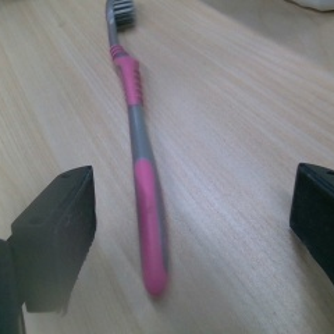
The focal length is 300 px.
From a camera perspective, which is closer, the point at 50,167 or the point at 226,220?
the point at 226,220

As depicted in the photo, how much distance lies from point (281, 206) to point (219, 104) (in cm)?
5.6

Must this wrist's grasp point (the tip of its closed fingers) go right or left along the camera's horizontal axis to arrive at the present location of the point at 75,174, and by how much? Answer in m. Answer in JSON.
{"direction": "left", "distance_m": 0.035}

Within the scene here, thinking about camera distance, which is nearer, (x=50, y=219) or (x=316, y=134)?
(x=50, y=219)

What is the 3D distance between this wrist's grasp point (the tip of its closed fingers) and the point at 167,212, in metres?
0.015

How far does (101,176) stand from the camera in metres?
0.133

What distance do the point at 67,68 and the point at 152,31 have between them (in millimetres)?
56

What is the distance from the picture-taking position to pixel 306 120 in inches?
4.98

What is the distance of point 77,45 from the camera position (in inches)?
7.54

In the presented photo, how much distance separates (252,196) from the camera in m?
0.114

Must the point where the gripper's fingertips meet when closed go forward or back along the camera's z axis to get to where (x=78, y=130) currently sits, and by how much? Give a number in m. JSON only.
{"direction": "forward", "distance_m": 0.038}

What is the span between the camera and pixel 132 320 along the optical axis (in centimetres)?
9.9

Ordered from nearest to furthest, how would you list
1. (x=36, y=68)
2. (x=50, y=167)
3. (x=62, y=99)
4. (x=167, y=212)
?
(x=167, y=212) → (x=50, y=167) → (x=62, y=99) → (x=36, y=68)

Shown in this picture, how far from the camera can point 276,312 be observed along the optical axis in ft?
0.303

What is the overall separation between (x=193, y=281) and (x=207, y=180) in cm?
3.9

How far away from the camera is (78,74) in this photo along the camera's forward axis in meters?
0.174

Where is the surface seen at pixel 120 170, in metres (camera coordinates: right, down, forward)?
(-0.020, 0.002, 0.132)

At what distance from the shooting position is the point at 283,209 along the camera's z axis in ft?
0.357

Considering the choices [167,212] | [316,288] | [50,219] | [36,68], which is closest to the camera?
[50,219]

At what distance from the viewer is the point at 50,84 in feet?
0.573

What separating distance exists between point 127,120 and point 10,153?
6.1 cm

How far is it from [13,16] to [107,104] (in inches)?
5.64

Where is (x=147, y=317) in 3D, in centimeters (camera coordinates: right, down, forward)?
(-0.7, 5.0, 9.9)

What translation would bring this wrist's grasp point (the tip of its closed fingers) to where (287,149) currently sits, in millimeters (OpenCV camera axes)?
(40, -13, 9)

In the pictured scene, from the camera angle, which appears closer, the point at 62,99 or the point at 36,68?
the point at 62,99

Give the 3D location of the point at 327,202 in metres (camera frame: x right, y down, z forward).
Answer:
(0.039, 0.009, 0.073)

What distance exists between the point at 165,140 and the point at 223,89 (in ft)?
0.128
